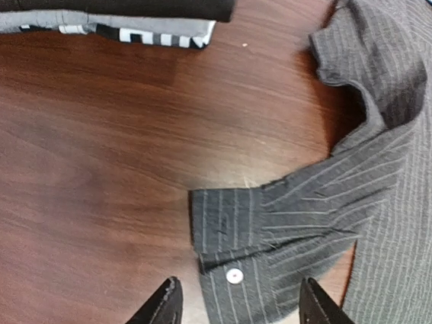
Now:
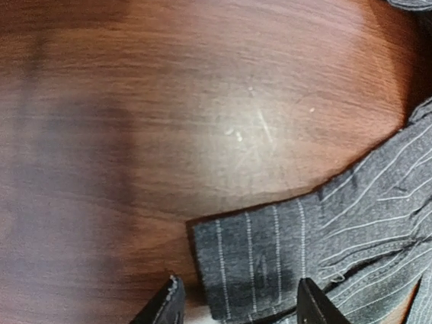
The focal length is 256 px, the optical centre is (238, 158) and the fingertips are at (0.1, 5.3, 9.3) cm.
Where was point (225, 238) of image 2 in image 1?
[207, 199]
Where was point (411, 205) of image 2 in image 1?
[329, 206]
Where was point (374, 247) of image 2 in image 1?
[302, 229]
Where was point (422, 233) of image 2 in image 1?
[339, 226]
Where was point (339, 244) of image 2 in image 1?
[275, 221]
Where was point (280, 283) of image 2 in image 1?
[236, 234]
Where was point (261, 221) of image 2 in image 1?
[228, 194]
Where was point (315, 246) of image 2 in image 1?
[258, 216]
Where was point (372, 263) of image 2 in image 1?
[299, 239]
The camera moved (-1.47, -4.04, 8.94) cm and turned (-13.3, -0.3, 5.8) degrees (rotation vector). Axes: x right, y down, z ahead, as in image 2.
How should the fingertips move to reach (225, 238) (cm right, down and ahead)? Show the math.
Same point in image 1: (207, 199)
Lens distortion: small
With the camera's turn undone = (207, 199) rotated by (13.3, 0.3, -5.8) degrees = (210, 142)
Shift in y = 142 - 238 = -96 px
Pixels from centre = 142 - 158 = -16 px
Depth = (focal length * move down - pixels from centre * move ahead) / shift = (256 * (-4.04) - (-16) * 8.94) / (-96) = (-1034.24 - (-143.04)) / (-96) = -891.2 / (-96) = 9.3 cm
Right of the camera = (x - centre x) * depth / focal length = (225 - 238) * 9.3 / 256 = -0.5 cm
Down from the camera = (y - centre y) * depth / focal length = (238 - 158) * 9.3 / 256 = 2.9 cm
From the fingertips = (right, down, depth) - fingertips = (-0.5, 2.9, 9.3) - (0.1, 5.3, 9.3) = (-0.6, -2.4, 0.0) cm
Between the fingers? no
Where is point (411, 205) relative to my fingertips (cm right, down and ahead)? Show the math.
Same point in image 1: (329, 206)
Lens distortion: too large to triangulate
Depth: about 11.4 cm
Right of the camera: about 9.3 cm
Down from the camera: about 2.5 cm
From the fingertips = (right, down, depth) - fingertips = (9.3, 2.5, 11.4) - (0.1, 5.3, 9.3) = (9.2, -2.8, 2.1) cm
Between the fingers? no
